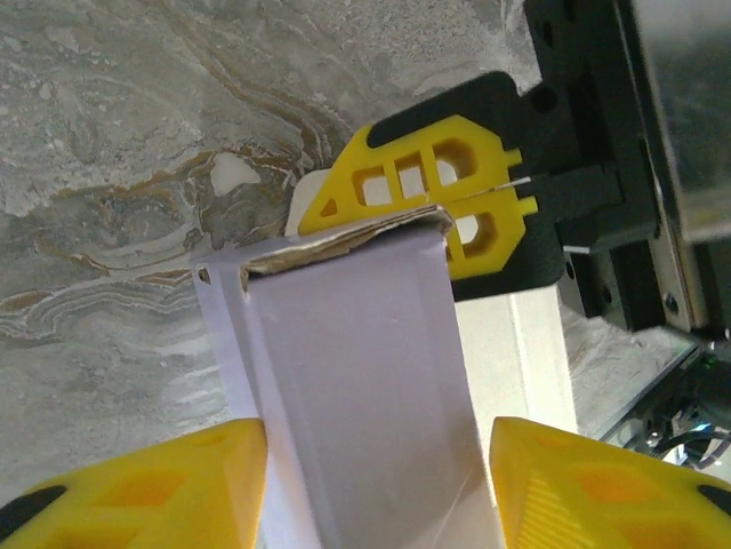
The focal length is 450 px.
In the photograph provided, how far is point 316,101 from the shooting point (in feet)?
0.71

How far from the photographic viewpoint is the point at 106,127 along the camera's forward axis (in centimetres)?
17.5

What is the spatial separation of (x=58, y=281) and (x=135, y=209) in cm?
4.0

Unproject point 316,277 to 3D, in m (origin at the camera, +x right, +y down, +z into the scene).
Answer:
(-0.009, 0.000, 0.077)

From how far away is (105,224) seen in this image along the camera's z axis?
0.588ft

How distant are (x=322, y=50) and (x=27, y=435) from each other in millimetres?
208

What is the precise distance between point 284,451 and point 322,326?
0.084ft

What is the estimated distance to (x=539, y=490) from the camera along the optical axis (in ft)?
0.22

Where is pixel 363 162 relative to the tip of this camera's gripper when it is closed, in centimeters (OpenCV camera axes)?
(-0.3, -6.5, 2.9)

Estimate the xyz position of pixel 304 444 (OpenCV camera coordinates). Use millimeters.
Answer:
(-12, 29, 78)

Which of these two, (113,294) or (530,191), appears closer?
(530,191)

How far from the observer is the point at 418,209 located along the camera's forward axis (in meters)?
0.09

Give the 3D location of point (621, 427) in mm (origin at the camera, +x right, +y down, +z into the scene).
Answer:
(225, 136, 397)

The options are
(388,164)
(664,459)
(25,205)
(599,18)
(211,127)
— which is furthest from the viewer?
(664,459)

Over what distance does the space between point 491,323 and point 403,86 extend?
15.4 cm

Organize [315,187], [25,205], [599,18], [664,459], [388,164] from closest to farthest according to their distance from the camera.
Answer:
[599,18], [388,164], [25,205], [315,187], [664,459]

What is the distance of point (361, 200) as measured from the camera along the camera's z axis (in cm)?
12.7

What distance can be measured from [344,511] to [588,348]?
1.069 feet

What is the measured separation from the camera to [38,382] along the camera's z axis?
0.17 m

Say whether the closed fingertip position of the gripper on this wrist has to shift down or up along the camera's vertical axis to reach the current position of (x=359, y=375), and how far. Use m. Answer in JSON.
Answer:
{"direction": "up", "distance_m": 0.017}

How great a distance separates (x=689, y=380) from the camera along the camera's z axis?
425mm

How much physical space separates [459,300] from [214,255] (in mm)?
126

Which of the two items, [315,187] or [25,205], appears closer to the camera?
[25,205]

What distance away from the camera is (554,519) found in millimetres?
62

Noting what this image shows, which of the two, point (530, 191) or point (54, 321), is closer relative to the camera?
point (530, 191)

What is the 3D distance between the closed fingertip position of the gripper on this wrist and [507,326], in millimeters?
224

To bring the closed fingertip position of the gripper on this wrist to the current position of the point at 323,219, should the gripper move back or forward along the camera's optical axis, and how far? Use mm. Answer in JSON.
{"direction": "forward", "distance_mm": 36}
